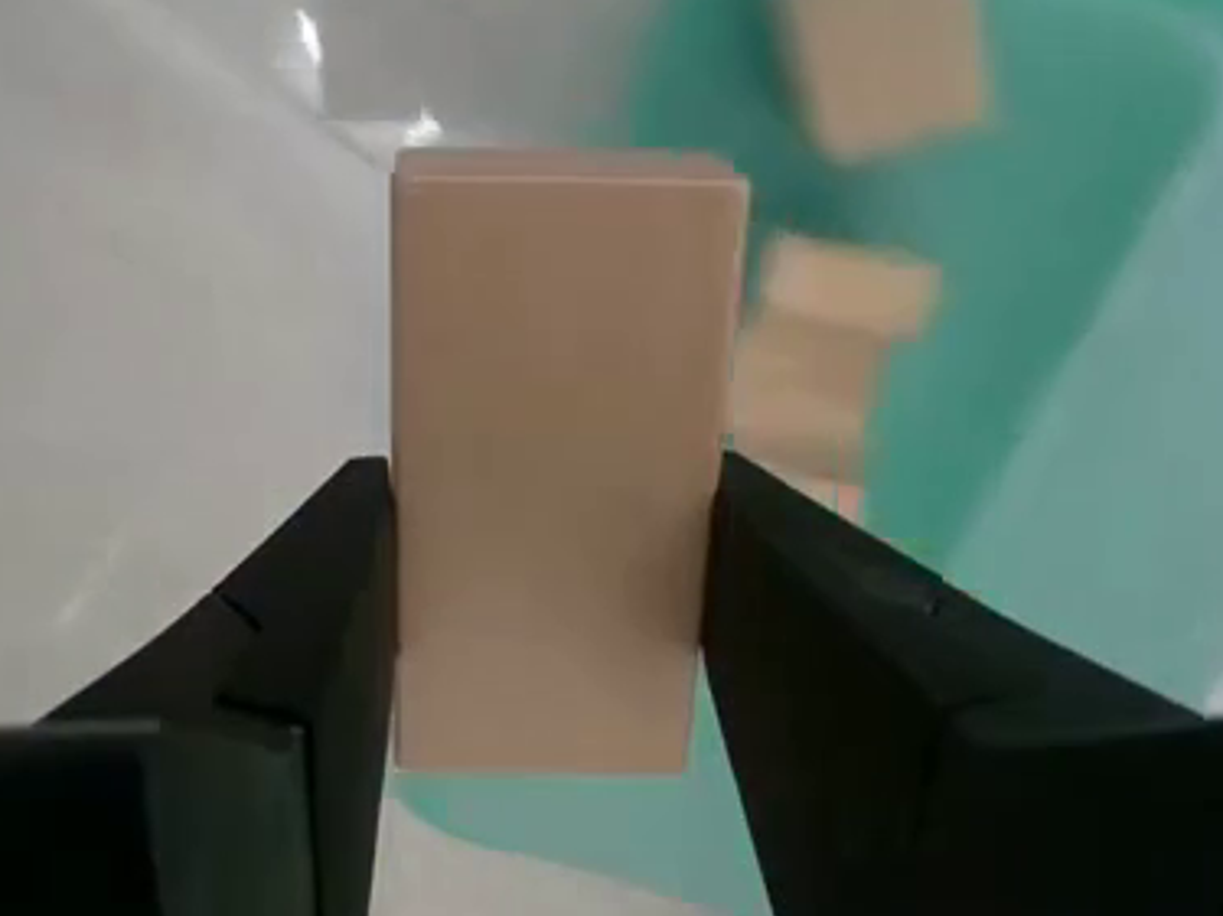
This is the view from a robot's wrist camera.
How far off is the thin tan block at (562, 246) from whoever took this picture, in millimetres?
The thin tan block at (562, 246) sits about 92 millimetres away.
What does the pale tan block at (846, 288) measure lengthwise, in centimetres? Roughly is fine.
Best guess, 3 centimetres.
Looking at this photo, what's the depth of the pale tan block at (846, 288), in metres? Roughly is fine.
I'd estimate 0.19 metres.
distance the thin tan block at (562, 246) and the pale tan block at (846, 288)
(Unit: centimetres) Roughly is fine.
It's about 12 centimetres.
